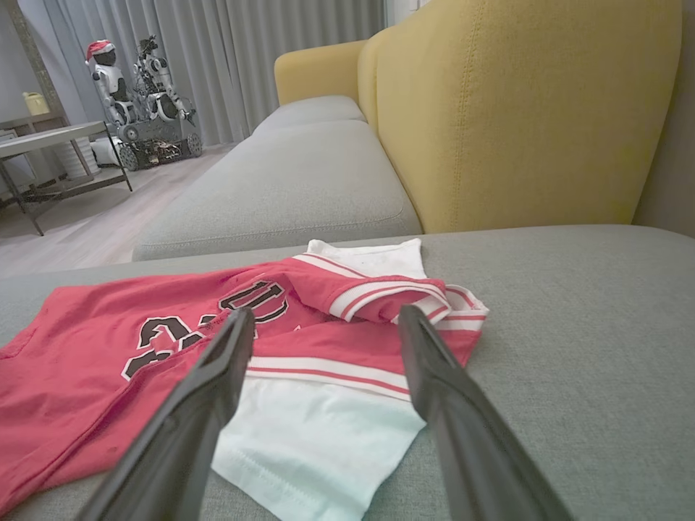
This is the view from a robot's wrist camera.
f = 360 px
point [224, 484] depth: 190mm.
camera depth of point [495, 97]: 492mm.
estimated depth of point [462, 192]: 566mm.
real distance point [462, 192] to point [356, 498]: 482mm.
depth of point [577, 229]: 466mm.
